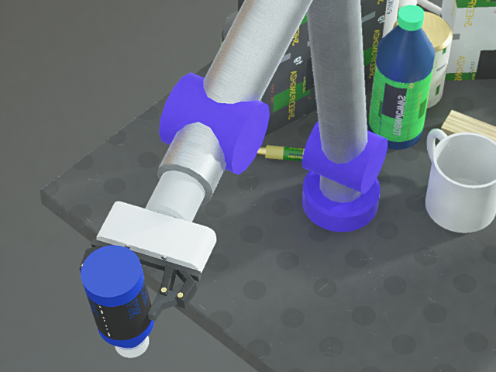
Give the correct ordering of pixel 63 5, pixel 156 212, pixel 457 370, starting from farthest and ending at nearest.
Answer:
pixel 63 5
pixel 457 370
pixel 156 212

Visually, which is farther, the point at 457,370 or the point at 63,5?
the point at 63,5

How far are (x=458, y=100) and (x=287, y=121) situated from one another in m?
0.227

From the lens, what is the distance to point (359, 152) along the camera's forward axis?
156.1 cm

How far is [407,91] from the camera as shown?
1653mm

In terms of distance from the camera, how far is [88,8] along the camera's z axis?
280.0 cm

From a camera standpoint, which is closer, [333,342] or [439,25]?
[333,342]

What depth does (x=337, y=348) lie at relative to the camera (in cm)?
154.0

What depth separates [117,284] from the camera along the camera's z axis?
1101 millimetres

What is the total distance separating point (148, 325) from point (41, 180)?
138.4cm

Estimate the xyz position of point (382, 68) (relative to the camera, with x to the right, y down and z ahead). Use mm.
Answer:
(159, -139, 1644)

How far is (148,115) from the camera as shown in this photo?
5.786ft

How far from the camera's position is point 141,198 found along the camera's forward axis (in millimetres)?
1674

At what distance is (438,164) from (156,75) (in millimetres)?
1115

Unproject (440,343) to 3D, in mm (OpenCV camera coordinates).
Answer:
(215, 176, 1546)

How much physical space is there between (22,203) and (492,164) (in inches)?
42.25

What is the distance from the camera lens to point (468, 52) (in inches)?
69.78
